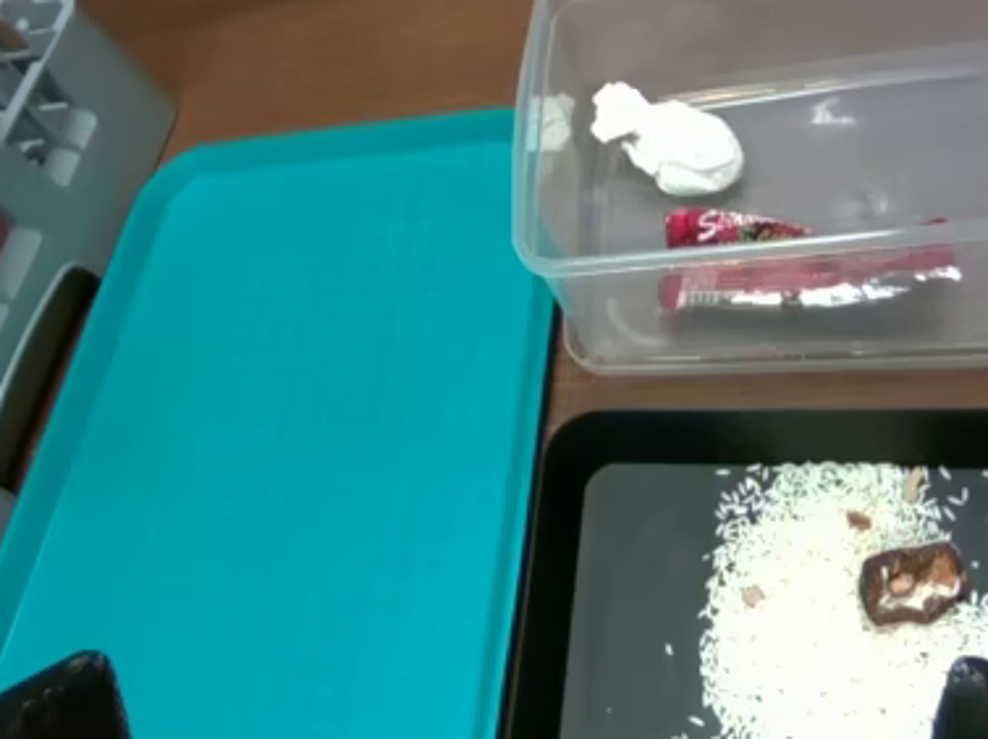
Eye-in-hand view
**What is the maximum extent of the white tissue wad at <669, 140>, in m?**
0.087 m

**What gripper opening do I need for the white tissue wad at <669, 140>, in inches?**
1.6 in

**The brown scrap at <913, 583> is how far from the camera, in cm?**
32.8 cm

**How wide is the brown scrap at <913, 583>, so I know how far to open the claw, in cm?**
2.8 cm

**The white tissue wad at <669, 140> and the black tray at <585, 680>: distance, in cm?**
27.1 cm

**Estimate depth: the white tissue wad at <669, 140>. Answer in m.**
0.443 m

